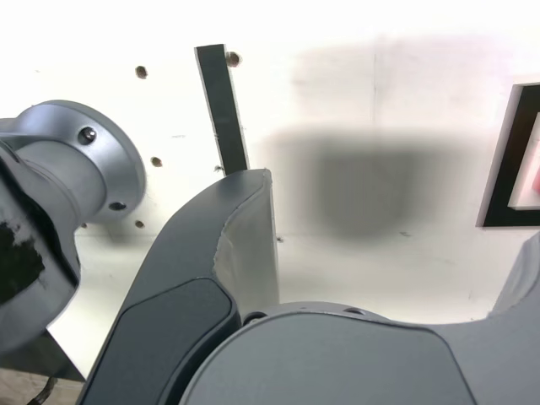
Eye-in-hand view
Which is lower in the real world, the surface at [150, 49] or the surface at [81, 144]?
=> the surface at [150, 49]
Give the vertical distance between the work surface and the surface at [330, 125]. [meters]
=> 0.000 metres
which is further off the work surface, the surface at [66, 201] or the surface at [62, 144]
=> the surface at [66, 201]
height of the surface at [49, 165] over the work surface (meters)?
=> 0.048 metres
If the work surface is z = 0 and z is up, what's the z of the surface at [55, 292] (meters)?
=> 0.099 metres
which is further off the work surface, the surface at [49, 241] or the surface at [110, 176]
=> the surface at [49, 241]
